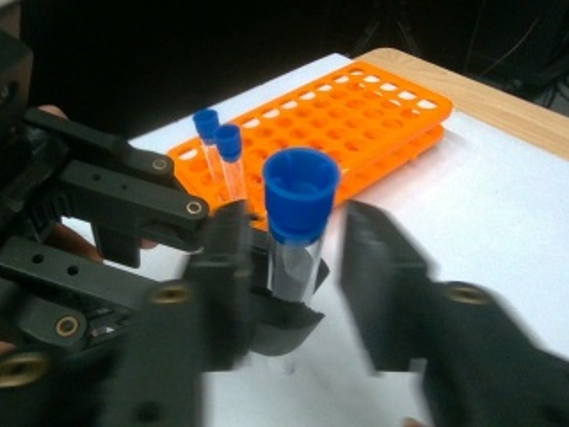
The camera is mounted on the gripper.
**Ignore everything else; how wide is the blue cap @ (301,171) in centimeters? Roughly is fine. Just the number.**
1

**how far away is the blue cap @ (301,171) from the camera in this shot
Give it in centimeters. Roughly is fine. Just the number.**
7

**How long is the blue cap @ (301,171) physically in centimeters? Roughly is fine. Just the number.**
2

